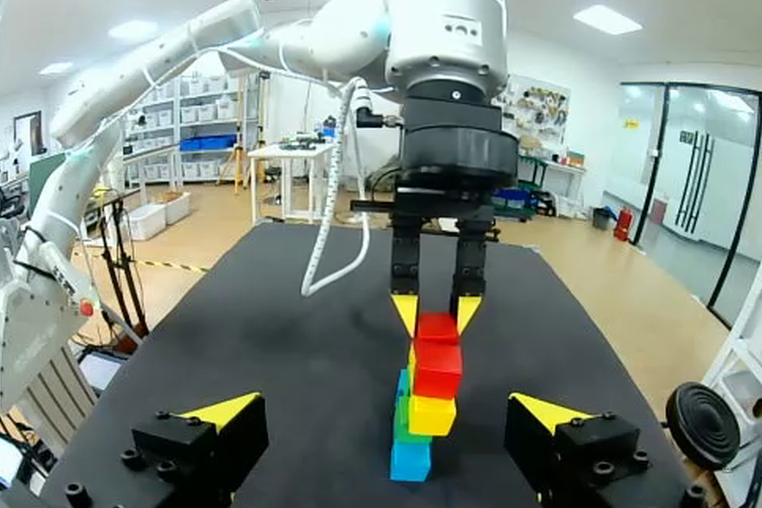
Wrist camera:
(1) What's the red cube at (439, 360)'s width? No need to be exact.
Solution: Roughly 31 mm
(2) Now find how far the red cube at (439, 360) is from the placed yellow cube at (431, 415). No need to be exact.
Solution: Roughly 41 mm
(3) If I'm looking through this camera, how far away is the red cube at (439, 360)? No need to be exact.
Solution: Roughly 228 mm
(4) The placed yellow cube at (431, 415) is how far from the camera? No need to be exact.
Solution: Roughly 225 mm
